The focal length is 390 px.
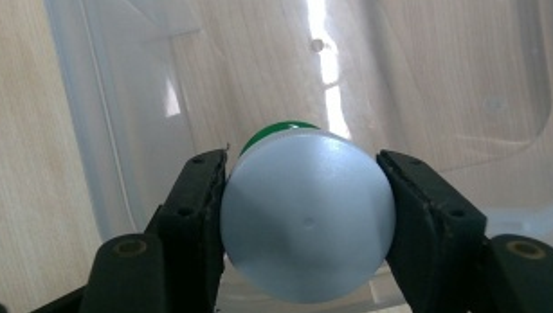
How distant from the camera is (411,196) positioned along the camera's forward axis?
0.082 metres

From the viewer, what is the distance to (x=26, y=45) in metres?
0.182

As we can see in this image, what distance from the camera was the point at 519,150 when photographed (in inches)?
7.67

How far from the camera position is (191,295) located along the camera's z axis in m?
0.075

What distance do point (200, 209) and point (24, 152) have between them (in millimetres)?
156

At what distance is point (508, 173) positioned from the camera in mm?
196

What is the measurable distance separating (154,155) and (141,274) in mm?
134

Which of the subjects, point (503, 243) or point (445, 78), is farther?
point (445, 78)

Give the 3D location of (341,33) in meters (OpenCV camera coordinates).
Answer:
(0.031, -0.058, 0.186)

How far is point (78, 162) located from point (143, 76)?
53 millimetres

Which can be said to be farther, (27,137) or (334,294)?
(27,137)

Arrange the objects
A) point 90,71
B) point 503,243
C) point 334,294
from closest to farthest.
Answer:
point 503,243, point 334,294, point 90,71

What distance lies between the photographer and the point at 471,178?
19.5 centimetres

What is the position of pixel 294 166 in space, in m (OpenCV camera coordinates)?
(0.004, 0.002, 0.085)

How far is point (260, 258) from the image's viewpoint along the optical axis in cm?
8.8

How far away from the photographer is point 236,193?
8.6 centimetres

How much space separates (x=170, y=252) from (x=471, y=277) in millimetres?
56

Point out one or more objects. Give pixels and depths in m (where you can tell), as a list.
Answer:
- white bottle (305, 214): 0.086 m
- clear plastic box (463, 49)
